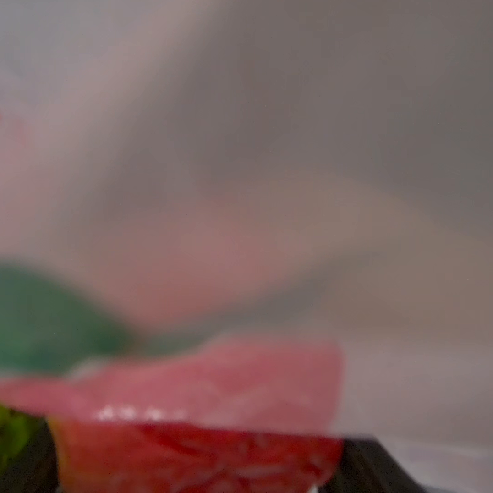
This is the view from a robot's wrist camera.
> From this vantage point, how far off is the red fruit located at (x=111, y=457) in mm?
62
> Left of the end effector or right of it, where's the red fruit?
left
